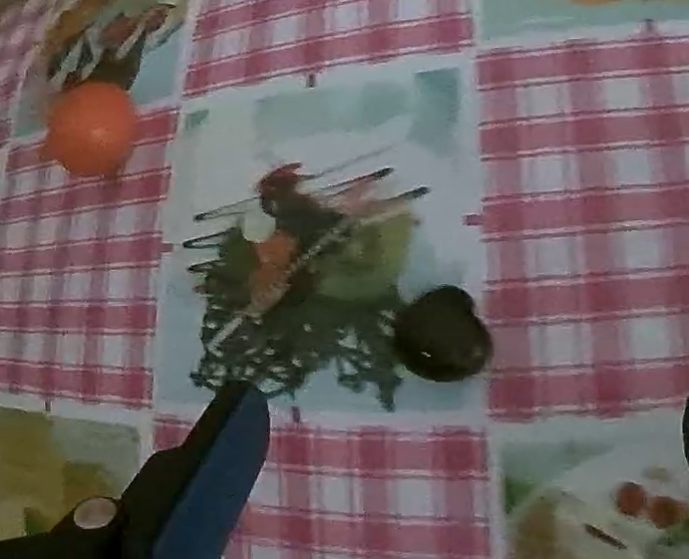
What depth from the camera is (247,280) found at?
0.688 ft

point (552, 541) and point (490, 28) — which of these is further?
point (490, 28)

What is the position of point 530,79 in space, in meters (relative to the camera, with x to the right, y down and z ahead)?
(0.059, -0.065, 0.184)

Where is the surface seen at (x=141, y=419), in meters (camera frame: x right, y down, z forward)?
(-0.077, 0.053, 0.217)

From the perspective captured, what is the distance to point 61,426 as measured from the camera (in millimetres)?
232

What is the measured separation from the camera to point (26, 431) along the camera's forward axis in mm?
241

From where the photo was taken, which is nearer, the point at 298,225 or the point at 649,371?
the point at 649,371

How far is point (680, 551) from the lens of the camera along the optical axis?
0.459ft

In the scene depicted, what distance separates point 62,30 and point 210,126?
14.0 centimetres

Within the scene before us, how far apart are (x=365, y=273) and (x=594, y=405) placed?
3.17 inches

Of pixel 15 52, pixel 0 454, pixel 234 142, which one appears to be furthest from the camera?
pixel 15 52

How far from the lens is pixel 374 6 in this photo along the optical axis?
8.36 inches

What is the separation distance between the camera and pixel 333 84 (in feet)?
0.70

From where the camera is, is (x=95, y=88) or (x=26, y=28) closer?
(x=95, y=88)

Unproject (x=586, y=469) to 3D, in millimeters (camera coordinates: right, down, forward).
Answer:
(65, 55, 155)

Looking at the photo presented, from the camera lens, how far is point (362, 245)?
195 mm

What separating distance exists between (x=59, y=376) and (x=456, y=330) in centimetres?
17.2

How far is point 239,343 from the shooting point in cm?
20.6

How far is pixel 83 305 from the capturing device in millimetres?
239

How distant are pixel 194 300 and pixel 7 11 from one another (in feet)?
0.87

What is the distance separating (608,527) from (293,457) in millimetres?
98

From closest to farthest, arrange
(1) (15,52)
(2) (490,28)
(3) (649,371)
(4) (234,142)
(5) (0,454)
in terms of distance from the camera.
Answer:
(3) (649,371) < (2) (490,28) < (4) (234,142) < (5) (0,454) < (1) (15,52)

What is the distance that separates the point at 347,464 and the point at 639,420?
0.287 feet
